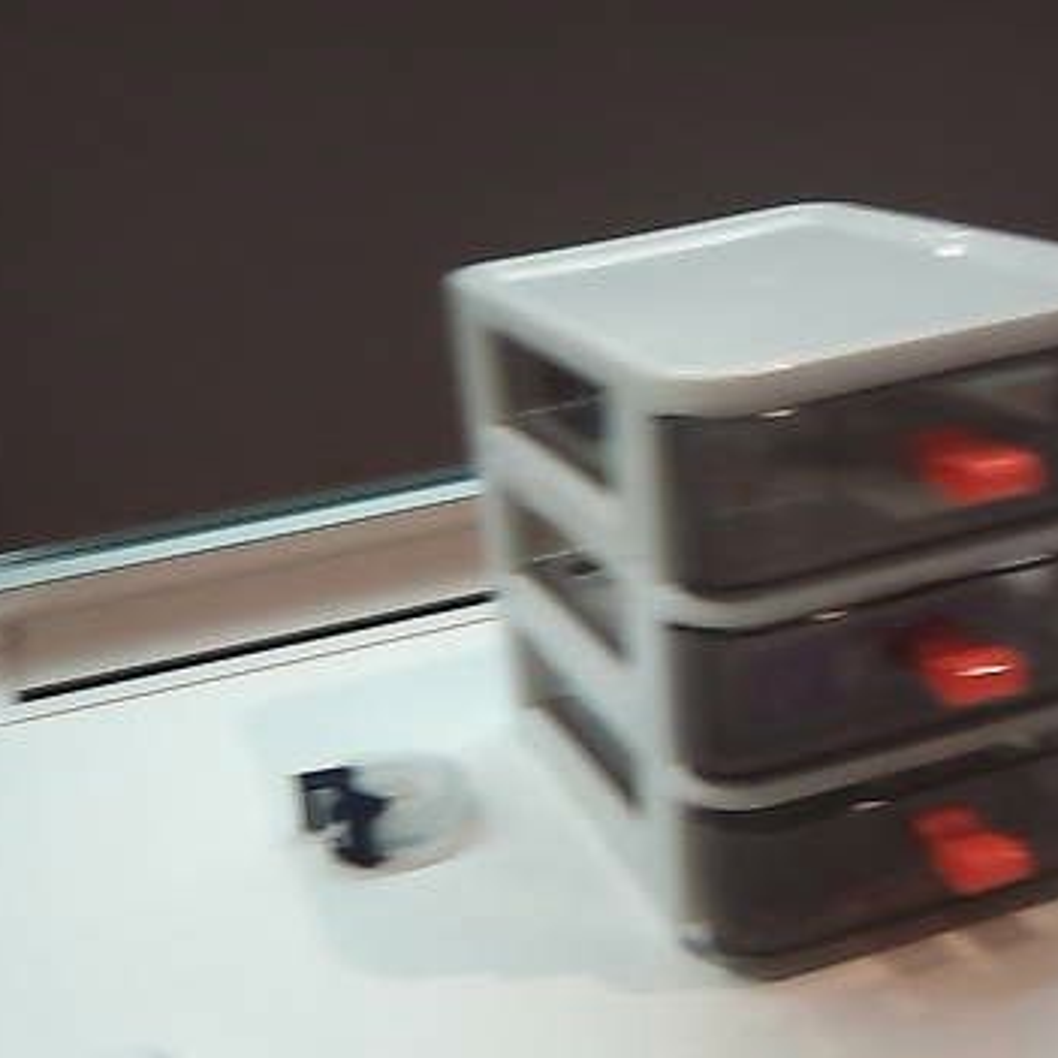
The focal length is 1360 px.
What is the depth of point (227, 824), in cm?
45.4
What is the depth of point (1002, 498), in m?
0.313
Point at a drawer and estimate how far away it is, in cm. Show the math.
Position in the image: (785, 495)
Edge pixels: (904, 387), (932, 545)
Size in pixels = √((932 − 904)² + (545 − 387)²) = 160 px
Real size ≈ 3.7 cm
Depth = focal length × real size / size in pixels = 1360 × 3.7 / 160 = 31.4 cm
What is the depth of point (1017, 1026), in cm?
33.1
